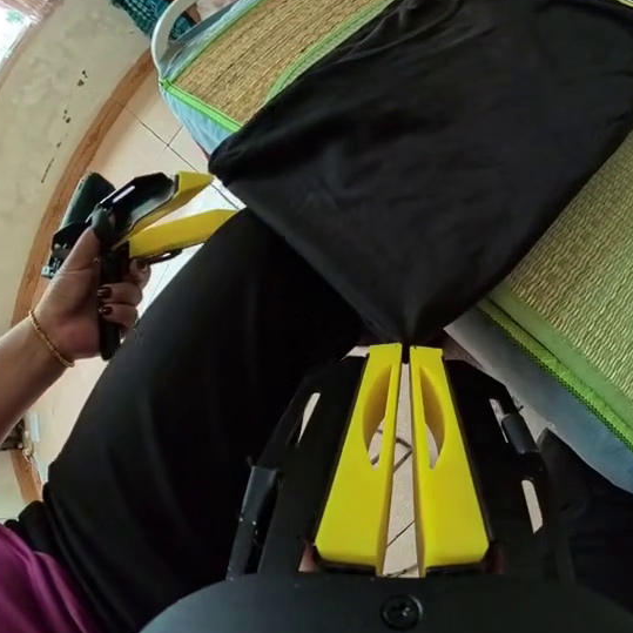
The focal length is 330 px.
How far into the scene is the surface at x=201, y=440, counting from the camera, in metres? Answer in a sentence.
=> The distance between the lens and the surface at x=201, y=440 is 0.235 meters.
Depth reading at the surface at x=269, y=120, in metres? Answer in a sentence.
=> Looking through the camera, the surface at x=269, y=120 is about 0.279 meters away.
checking depth order, the surface at x=551, y=296 or the surface at x=209, y=513 nearer the camera? Answer in a sentence.
=> Between the surface at x=551, y=296 and the surface at x=209, y=513, the one that comes first in depth is the surface at x=551, y=296.
Could you estimate how far the surface at x=165, y=413 is from the camera, in metres? Answer in a sentence.
=> From the viewpoint of this photo, the surface at x=165, y=413 is 0.235 meters away.
Camera distance of the surface at x=473, y=146, in metres? Answer in a sentence.
=> From the lens, the surface at x=473, y=146 is about 0.209 meters away.
How far are the surface at x=269, y=120 and the surface at x=473, y=146 from each other, in metres? Answer in a sentence.
=> The segment joining the surface at x=269, y=120 and the surface at x=473, y=146 has a length of 0.179 meters.
Determine the distance from the surface at x=551, y=296 to the surface at x=597, y=123. [metres] Answer in a sentence.
=> From the surface at x=551, y=296 to the surface at x=597, y=123 it is 0.150 meters.
